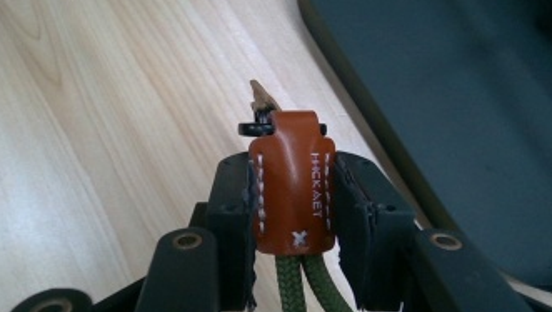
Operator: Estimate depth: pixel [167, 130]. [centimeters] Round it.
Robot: approximately 24 cm
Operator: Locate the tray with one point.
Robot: [479, 102]
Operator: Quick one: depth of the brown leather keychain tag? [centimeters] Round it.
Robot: approximately 9 cm
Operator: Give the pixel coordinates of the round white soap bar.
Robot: no round white soap bar in view
